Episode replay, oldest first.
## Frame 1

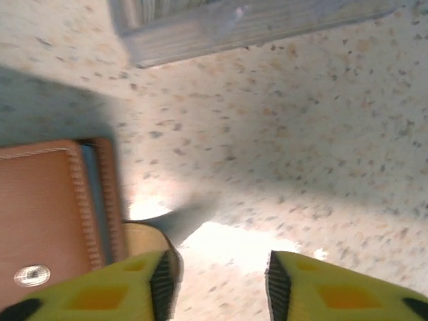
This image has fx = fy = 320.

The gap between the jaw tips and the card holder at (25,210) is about 81 millimetres.
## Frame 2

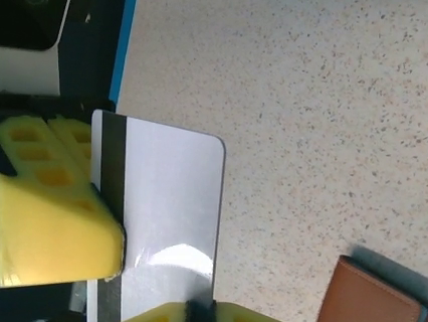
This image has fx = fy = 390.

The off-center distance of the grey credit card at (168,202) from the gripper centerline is 8 millimetres left.
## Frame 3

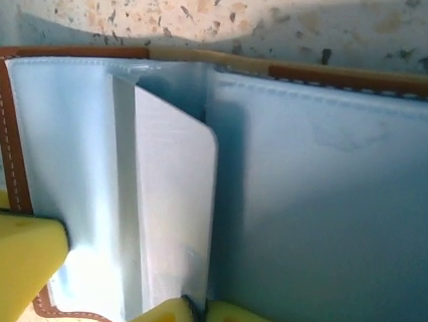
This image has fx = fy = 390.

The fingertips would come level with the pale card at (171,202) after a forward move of 16 millimetres.
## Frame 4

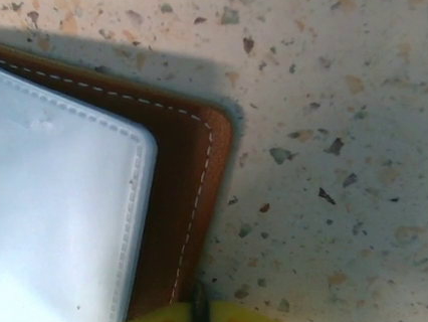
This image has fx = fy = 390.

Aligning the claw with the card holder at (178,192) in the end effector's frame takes 5 millimetres left and 34 millimetres up.
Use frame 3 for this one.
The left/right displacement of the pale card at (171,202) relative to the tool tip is 7 millimetres left.
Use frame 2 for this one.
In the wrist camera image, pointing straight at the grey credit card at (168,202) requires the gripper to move up.
